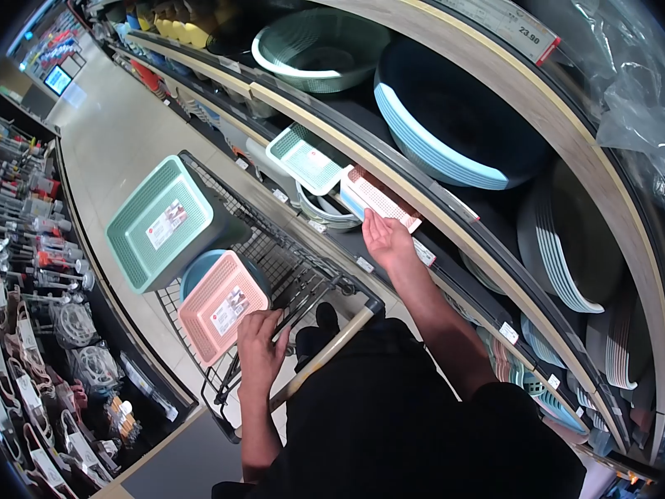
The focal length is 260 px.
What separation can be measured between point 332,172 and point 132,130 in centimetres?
227.1

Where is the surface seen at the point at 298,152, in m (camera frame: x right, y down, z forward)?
(-0.108, -0.304, 0.762)

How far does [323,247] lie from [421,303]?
104.0 cm

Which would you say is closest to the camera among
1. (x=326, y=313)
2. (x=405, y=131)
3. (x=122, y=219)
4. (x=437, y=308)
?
(x=405, y=131)

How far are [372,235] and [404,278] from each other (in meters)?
0.13

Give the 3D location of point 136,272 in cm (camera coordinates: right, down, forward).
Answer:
(-52.4, 6.0, 53.2)

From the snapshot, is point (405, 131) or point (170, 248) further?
point (170, 248)

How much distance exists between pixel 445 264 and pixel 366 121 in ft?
1.57

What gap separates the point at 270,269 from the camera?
3.325ft

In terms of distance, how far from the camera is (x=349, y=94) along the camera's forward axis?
0.43m

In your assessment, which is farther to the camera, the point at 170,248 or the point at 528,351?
the point at 528,351

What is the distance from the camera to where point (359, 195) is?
1.961 ft

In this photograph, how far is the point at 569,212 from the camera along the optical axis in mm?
312

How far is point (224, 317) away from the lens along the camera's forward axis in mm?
654

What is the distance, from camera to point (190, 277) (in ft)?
2.13

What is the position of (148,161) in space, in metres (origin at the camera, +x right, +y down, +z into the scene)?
(-1.473, -0.702, 1.569)

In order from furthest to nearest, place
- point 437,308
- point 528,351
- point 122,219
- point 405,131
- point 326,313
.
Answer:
1. point 326,313
2. point 528,351
3. point 122,219
4. point 437,308
5. point 405,131

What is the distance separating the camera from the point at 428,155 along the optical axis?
0.992 ft

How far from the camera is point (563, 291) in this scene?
263mm

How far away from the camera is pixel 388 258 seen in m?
0.43

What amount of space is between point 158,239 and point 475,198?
0.75 meters

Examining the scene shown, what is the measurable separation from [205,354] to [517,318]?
37.18 inches

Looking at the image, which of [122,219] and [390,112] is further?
[122,219]
